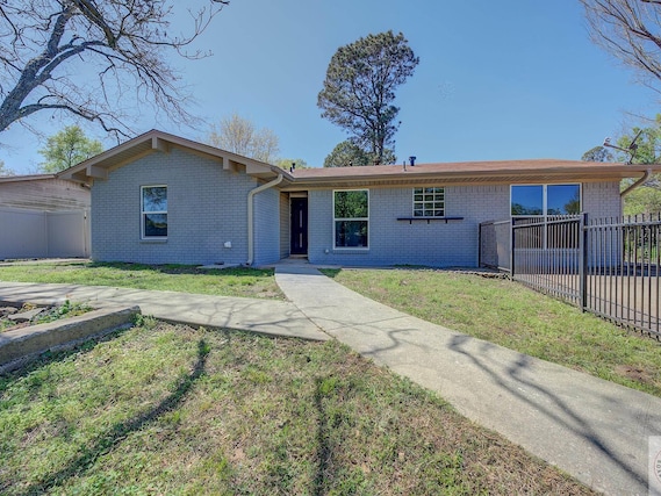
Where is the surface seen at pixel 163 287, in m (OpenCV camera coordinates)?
(-2.96, 0.70, 6.26)

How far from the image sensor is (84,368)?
2.91m

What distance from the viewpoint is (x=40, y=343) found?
3088 millimetres

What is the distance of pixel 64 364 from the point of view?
2.97m

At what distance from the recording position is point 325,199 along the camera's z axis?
1127 centimetres

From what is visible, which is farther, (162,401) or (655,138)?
(655,138)

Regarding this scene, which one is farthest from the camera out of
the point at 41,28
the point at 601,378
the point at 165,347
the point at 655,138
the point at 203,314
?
the point at 655,138

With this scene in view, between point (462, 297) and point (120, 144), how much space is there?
32.0ft

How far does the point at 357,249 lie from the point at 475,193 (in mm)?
4032

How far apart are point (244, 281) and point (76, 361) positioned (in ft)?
12.8

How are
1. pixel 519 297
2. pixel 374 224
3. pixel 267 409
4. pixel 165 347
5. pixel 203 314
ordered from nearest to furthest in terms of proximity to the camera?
pixel 267 409, pixel 165 347, pixel 203 314, pixel 519 297, pixel 374 224

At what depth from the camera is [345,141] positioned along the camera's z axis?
26.3 meters

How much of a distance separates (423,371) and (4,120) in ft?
33.2

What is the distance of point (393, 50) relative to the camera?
79.2 feet

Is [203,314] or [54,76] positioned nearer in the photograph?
[203,314]

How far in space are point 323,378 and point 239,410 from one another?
0.64m

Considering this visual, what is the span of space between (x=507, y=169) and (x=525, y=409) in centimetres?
887

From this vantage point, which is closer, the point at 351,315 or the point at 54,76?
the point at 351,315

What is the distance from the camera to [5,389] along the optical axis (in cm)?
257

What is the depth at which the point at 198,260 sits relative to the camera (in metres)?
10.2

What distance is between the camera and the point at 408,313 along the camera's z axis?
15.0ft

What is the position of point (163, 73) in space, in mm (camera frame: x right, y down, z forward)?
(-3843, -4022, 8121)

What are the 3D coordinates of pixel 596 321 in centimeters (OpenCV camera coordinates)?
(337, 93, 424)
